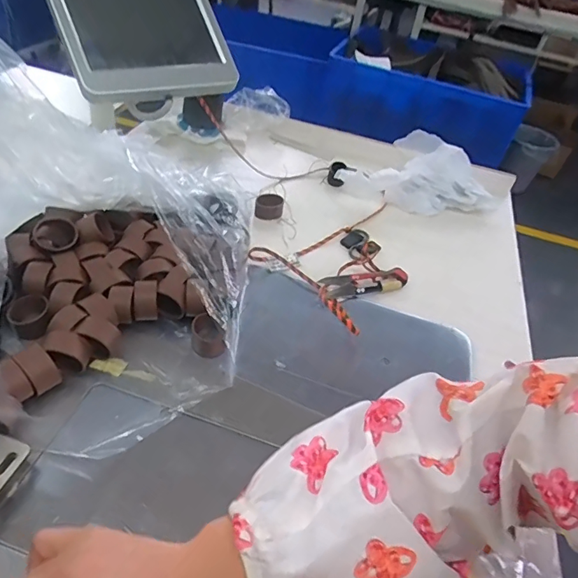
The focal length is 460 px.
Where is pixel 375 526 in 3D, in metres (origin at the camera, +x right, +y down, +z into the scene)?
(0.042, 0.115, 0.224)

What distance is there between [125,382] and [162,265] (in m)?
0.110

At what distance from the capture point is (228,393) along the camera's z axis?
0.355m

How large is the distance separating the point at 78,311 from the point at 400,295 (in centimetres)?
30.5

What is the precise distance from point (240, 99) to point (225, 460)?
1.801ft

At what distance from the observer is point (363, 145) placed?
0.674 meters

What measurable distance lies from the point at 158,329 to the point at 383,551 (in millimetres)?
247

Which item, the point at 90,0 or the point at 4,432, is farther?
the point at 90,0

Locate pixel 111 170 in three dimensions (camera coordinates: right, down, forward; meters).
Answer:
(-0.161, -0.107, 0.419)

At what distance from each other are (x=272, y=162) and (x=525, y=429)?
1.614 ft

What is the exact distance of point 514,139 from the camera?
2.099 metres

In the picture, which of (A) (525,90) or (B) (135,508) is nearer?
(B) (135,508)

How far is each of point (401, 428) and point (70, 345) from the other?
0.234 m

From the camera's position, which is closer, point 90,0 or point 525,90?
point 90,0

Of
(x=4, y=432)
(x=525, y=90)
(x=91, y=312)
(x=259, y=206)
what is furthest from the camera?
(x=525, y=90)

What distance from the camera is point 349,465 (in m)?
0.240

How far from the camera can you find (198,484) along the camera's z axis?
301 mm

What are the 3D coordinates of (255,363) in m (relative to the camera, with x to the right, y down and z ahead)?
(-0.027, 0.061, 0.379)

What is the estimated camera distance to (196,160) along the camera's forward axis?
0.621 meters

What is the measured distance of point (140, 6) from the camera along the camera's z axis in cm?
43.5

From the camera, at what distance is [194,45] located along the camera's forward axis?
441 millimetres

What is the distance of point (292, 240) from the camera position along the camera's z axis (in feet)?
1.706

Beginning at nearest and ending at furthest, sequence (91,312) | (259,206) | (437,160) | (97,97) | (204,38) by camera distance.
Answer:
(91,312) → (97,97) → (204,38) → (259,206) → (437,160)
